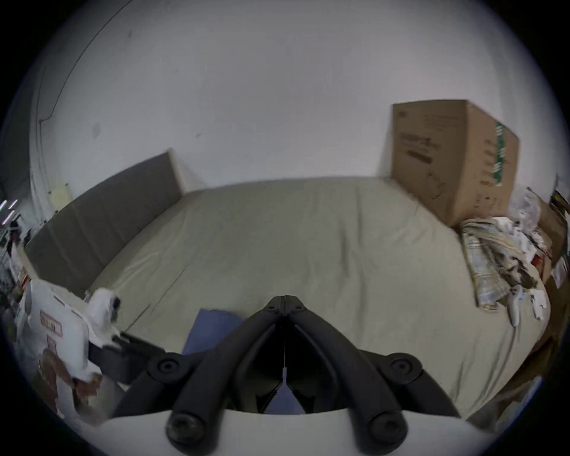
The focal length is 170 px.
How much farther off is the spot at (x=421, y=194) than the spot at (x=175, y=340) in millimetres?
roughly 381 mm
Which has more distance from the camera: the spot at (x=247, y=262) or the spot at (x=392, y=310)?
the spot at (x=247, y=262)
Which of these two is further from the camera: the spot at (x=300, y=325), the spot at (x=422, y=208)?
the spot at (x=422, y=208)
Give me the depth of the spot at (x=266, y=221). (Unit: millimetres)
roughly 615 mm
